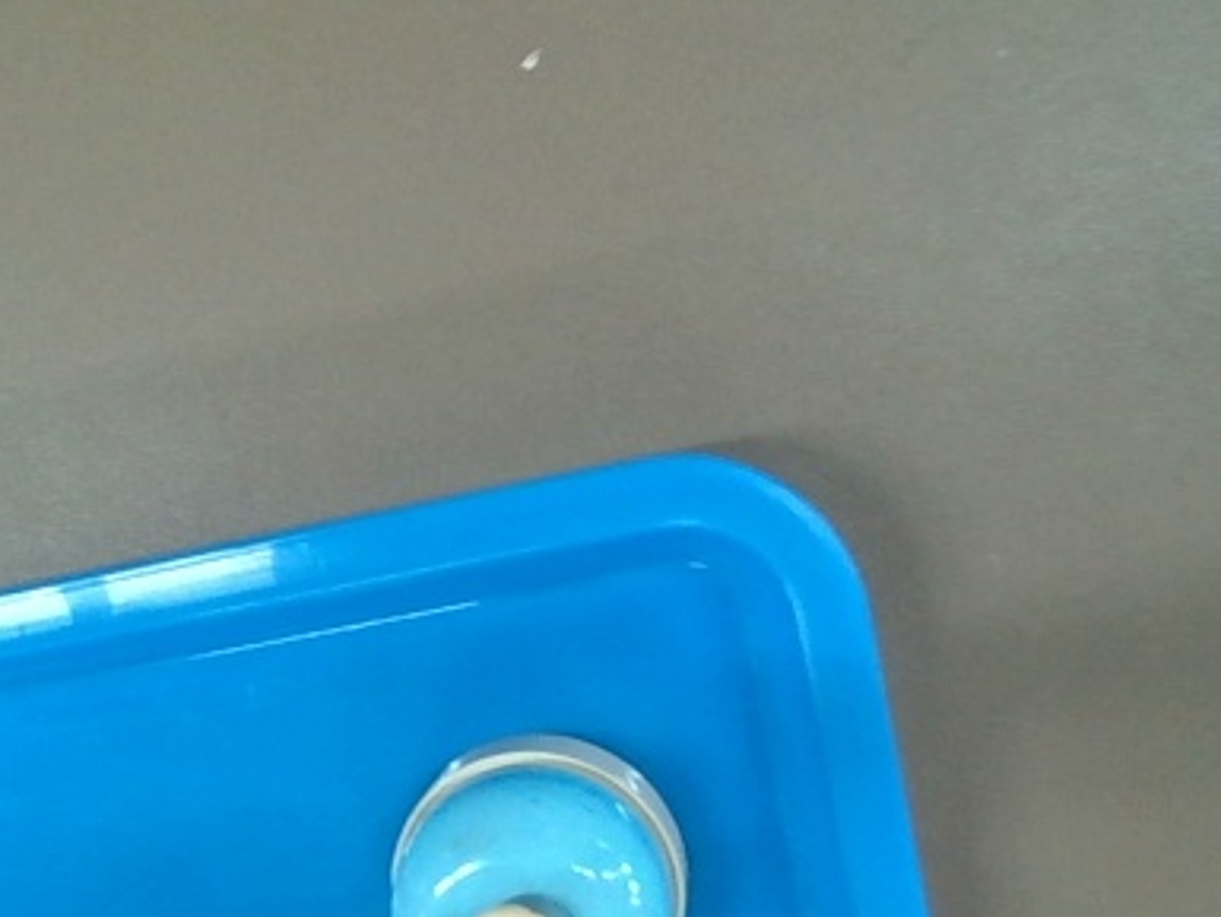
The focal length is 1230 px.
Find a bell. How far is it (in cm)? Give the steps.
Pixel: (534, 893)
Endpoints: (391, 894), (686, 894)
Span in the image = 686 − 391 = 295 px
True span ≈ 6.1 cm
Depth = focal length × true span ÷ span in the image = 1230 × 6.1 ÷ 295 = 25.4 cm
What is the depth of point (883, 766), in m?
0.24
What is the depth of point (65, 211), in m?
0.28
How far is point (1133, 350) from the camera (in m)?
0.25
